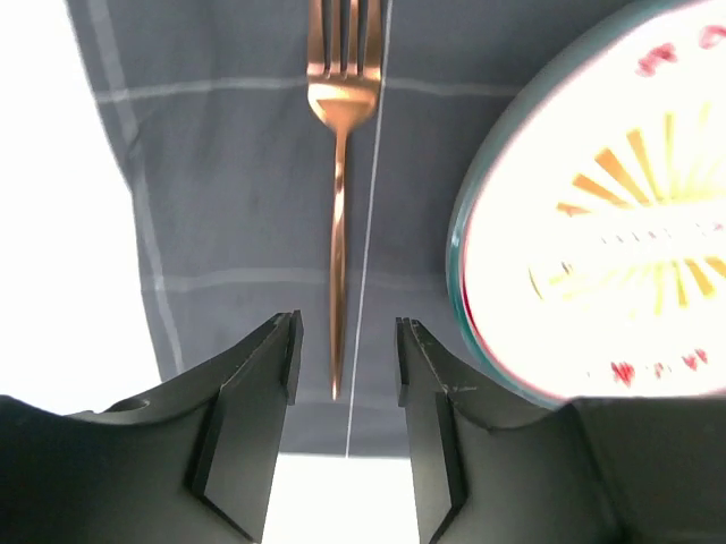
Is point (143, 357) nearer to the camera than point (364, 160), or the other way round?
point (364, 160)
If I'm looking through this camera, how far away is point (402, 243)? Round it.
20 cm
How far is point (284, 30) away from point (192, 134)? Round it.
5 cm
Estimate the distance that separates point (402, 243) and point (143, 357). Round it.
16 cm
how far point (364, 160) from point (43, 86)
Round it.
12 cm
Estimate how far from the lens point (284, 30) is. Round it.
15 cm
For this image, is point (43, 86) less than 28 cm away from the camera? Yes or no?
yes
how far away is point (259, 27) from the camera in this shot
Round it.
15 cm
